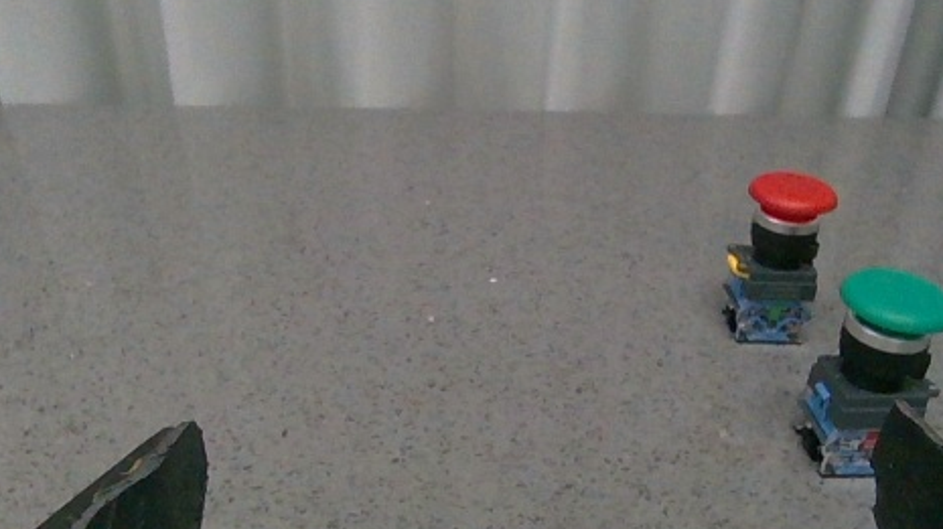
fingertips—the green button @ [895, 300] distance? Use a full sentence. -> The distance separating the green button @ [895, 300] from the fingertips is 23.0 cm.
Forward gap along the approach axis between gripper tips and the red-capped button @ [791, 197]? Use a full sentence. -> The forward distance from the fingertips along the approach axis to the red-capped button @ [791, 197] is 24.4 cm.
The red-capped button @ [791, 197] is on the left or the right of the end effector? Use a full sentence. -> The red-capped button @ [791, 197] is positioned to the gripper's right.
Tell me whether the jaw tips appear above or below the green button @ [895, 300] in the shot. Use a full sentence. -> The jaw tips appear below the green button @ [895, 300] in the shot.
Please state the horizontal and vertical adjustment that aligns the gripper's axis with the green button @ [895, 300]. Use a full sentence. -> Aligning the claw with the green button @ [895, 300] in the gripper frame takes 14.6 cm to the right and 7.9 cm down.
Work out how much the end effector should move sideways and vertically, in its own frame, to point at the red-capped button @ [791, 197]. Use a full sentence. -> Aligning the claw with the red-capped button @ [791, 197] in the end effector's frame takes 14.0 cm to the right and 7.9 cm down.
